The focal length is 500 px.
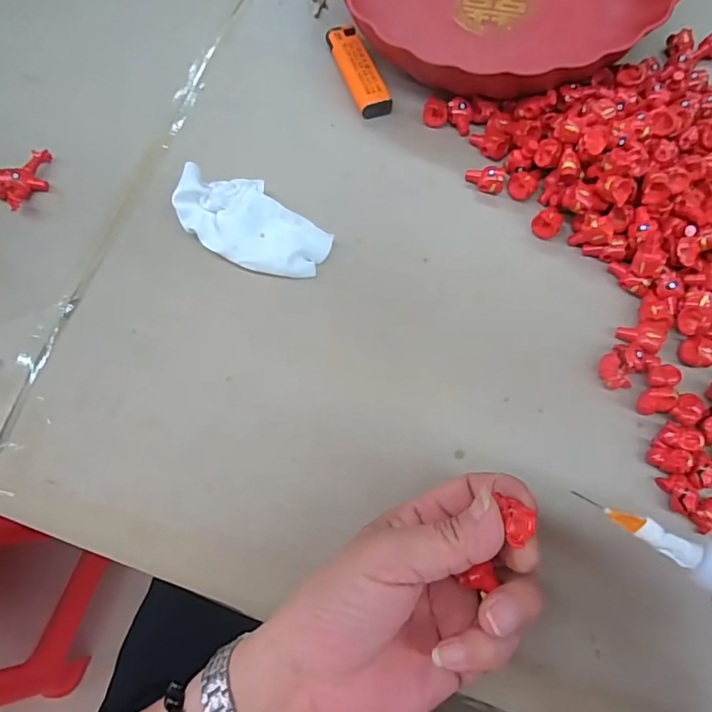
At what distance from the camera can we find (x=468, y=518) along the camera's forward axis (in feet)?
0.68

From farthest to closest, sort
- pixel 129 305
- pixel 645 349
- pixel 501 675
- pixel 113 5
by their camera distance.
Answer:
pixel 113 5 → pixel 129 305 → pixel 645 349 → pixel 501 675

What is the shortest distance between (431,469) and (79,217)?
28.4 cm

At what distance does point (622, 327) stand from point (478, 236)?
0.337 ft

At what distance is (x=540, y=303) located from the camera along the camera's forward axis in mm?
311

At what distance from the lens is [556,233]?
0.32 meters

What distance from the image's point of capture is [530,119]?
34.0cm

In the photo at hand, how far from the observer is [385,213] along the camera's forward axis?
1.093 feet

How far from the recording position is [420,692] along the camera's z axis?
0.21 m

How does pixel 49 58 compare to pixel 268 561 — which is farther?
pixel 49 58

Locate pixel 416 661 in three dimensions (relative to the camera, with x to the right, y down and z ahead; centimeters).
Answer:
(2.6, 12.9, 21.2)

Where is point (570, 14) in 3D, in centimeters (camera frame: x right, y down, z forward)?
(16.2, -25.8, 38.0)

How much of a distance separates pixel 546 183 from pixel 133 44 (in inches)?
13.05

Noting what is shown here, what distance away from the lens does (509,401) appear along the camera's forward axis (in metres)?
0.29

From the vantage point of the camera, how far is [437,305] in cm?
31.2

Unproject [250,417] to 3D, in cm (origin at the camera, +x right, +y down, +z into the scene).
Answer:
(-6.2, 3.6, 29.4)

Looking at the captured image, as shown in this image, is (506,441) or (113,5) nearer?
(506,441)

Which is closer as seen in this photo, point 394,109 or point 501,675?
point 501,675

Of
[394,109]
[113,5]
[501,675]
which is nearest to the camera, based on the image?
[501,675]

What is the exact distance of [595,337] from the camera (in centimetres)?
30.3

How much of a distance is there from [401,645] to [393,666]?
11 millimetres

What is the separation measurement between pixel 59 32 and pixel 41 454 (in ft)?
1.10

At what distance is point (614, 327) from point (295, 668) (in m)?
0.25
